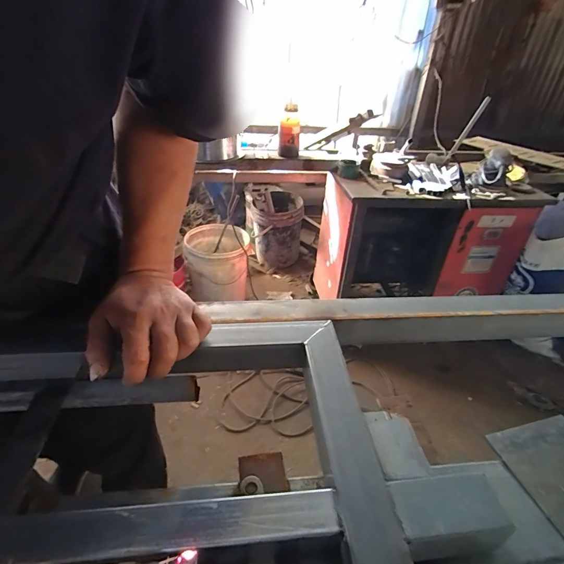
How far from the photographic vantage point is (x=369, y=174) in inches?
53.60

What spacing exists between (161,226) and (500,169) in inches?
49.97

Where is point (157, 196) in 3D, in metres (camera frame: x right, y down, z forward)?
(-0.139, -0.096, 0.387)

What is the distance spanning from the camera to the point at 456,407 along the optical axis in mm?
1403

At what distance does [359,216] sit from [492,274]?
25.75 inches

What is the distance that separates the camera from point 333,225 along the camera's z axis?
4.988ft

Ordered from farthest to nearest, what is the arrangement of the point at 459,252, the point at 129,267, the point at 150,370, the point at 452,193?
the point at 459,252 → the point at 452,193 → the point at 129,267 → the point at 150,370

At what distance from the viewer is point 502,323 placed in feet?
1.533

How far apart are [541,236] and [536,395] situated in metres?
0.636

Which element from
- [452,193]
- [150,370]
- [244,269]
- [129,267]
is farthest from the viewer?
[244,269]

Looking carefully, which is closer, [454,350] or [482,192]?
[482,192]

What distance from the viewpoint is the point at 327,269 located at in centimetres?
162.8

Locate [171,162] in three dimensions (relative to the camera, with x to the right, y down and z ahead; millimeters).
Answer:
(-123, -133, 384)

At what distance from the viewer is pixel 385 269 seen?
1.613m

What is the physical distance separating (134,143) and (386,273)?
55.58 inches

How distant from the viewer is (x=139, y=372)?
327 millimetres

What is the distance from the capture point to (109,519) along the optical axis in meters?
0.241

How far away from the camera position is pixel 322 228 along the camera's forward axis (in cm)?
173.2

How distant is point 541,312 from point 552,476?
226mm

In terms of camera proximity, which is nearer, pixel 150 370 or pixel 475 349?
pixel 150 370

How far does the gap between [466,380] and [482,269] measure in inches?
18.55

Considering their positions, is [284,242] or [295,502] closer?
[295,502]

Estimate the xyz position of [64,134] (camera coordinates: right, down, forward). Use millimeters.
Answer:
(-141, -96, 223)
